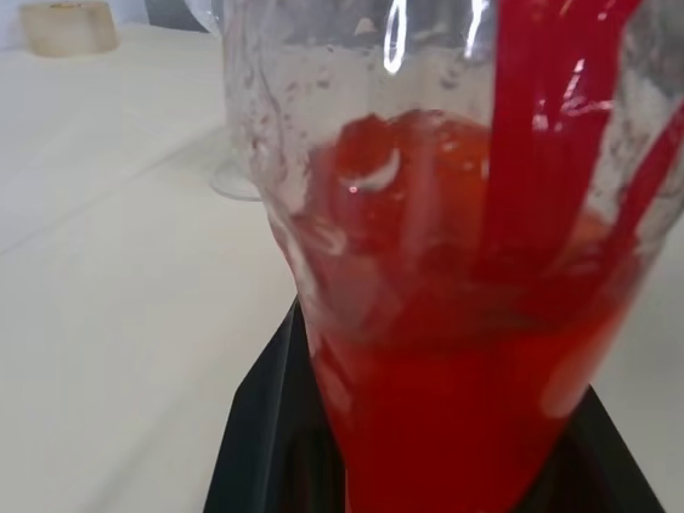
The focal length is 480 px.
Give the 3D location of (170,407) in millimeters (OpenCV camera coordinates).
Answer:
(-61, 54, 173)

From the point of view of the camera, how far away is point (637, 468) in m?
0.061

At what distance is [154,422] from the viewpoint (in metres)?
0.168

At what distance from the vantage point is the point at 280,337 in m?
0.073

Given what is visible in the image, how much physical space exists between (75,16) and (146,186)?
0.409m

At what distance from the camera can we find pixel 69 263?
0.795 feet

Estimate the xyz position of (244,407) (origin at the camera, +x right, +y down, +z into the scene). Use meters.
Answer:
(-0.013, 0.020, 0.064)

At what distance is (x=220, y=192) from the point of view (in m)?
0.298

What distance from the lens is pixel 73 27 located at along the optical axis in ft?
1.854

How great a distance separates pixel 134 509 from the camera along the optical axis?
0.473 feet

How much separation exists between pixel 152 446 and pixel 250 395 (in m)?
0.117

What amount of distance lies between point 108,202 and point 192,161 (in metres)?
0.068

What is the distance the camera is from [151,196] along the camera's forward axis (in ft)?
0.977

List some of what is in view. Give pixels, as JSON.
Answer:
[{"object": "drink", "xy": [452, 379]}]
